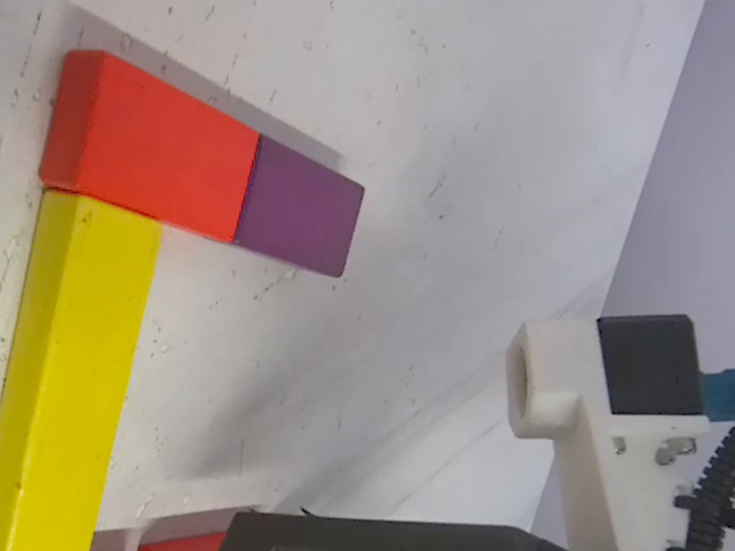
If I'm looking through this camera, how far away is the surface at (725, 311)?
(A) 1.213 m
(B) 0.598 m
B
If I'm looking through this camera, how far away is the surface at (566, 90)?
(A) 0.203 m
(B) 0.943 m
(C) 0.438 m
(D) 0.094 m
C
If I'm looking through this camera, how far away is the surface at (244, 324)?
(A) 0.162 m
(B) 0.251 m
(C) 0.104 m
B
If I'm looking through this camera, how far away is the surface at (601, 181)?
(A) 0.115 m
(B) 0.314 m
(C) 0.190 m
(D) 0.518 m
D
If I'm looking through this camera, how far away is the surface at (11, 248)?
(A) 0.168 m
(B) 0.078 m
A
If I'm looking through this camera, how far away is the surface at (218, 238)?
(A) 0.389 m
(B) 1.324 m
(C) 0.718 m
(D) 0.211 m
D
